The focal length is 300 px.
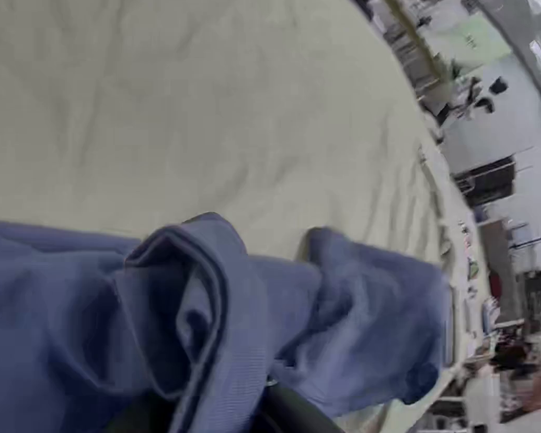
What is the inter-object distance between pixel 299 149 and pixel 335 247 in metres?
0.09

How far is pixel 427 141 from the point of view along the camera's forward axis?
2.132ft

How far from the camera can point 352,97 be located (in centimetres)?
40.8

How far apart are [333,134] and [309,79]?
0.231 feet

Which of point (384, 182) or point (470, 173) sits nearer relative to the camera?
point (384, 182)

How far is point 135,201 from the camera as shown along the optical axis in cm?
13.7

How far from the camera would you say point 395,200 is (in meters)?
0.42

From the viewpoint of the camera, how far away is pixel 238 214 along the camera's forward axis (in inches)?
7.42

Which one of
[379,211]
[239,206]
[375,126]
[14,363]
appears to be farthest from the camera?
[375,126]

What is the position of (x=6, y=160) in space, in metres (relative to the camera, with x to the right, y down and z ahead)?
(-0.113, -0.026, 0.093)

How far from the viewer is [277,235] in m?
0.21

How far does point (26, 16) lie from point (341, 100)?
0.35m

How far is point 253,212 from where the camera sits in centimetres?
19.9

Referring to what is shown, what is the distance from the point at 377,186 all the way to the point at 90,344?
14.36 inches

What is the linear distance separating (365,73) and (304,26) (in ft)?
0.62

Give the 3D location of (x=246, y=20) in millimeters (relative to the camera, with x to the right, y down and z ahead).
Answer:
(-16, -205, 269)

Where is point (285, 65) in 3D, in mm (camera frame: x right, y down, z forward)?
(20, -159, 292)

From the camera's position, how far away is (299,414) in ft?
0.23

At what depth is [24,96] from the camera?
10.3 cm

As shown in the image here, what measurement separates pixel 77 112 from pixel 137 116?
35mm

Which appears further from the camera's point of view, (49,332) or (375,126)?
(375,126)

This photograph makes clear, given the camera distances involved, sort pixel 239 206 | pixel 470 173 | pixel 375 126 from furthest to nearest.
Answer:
pixel 470 173 > pixel 375 126 > pixel 239 206

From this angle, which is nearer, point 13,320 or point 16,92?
point 13,320
